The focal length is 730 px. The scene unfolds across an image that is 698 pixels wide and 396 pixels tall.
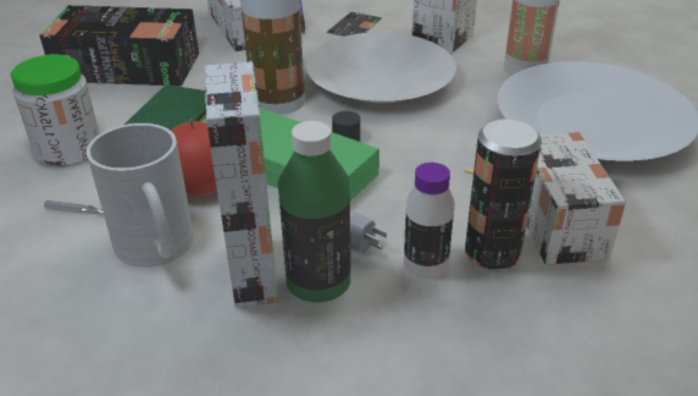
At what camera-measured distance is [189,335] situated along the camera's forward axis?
60.9 cm

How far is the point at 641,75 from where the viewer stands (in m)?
0.93

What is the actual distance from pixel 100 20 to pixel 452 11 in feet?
1.52

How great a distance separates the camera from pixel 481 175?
61.6cm

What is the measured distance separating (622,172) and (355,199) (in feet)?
0.98

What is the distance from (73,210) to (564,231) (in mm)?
480

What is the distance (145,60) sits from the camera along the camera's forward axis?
3.088 feet

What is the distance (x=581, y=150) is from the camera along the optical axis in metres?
0.70

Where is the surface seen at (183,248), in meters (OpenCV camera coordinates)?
(-0.155, 0.048, 0.690)

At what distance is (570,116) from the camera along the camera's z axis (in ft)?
2.90

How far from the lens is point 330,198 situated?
576 mm

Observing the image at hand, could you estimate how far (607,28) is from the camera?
3.606ft

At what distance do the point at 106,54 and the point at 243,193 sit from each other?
473 millimetres

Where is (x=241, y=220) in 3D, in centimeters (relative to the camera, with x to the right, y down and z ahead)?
(-8.5, 1.8, 57.9)

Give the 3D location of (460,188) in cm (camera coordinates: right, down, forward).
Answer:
(11.9, -1.0, 77.3)

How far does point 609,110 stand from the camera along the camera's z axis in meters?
0.90
